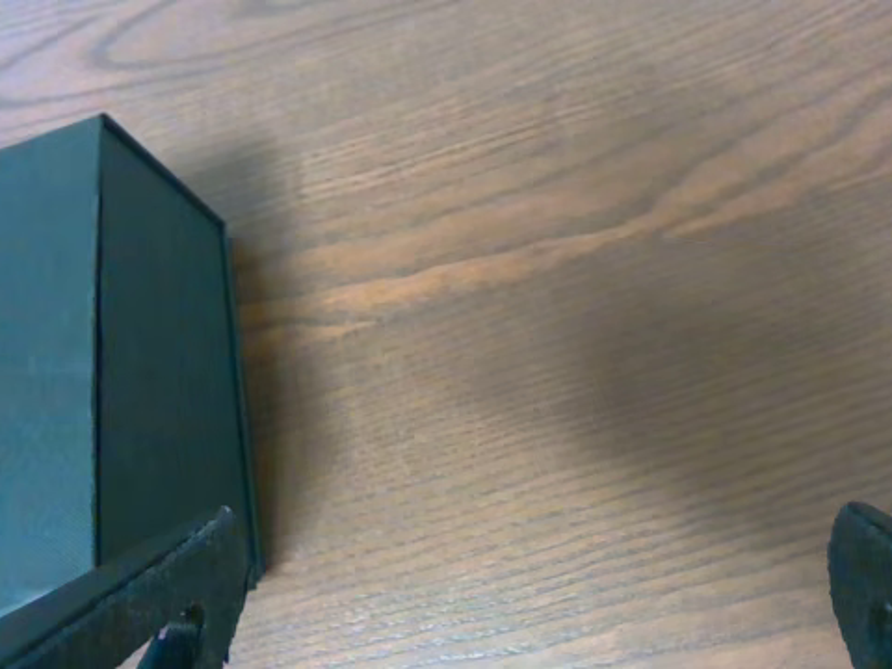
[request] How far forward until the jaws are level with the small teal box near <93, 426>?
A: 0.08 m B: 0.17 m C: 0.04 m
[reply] A
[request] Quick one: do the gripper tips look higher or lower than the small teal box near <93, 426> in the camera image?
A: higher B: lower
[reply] B
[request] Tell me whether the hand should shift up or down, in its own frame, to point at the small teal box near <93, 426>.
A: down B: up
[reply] A
